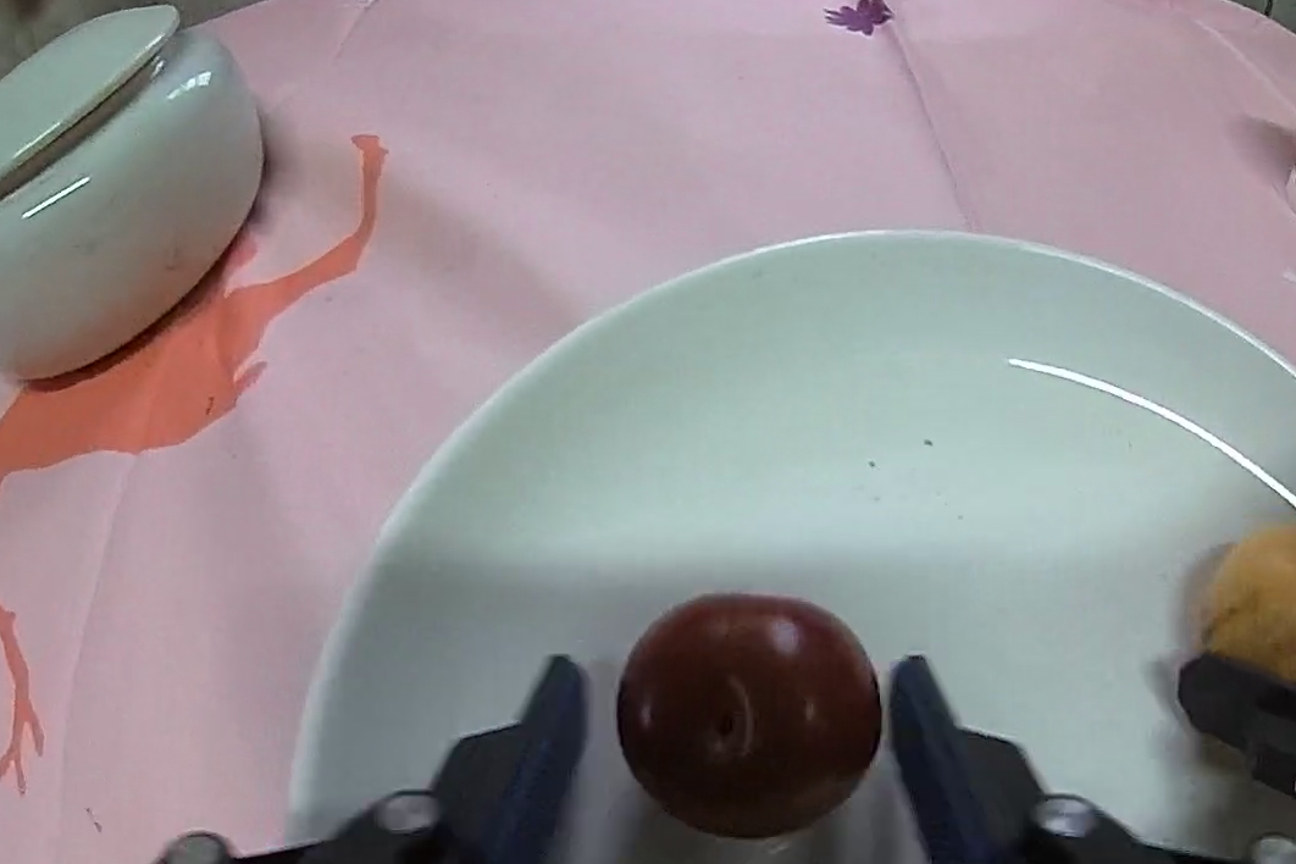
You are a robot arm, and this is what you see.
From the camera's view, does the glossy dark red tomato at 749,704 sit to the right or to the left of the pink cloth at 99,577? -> Right.
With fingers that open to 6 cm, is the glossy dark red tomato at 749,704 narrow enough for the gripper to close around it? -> Yes.
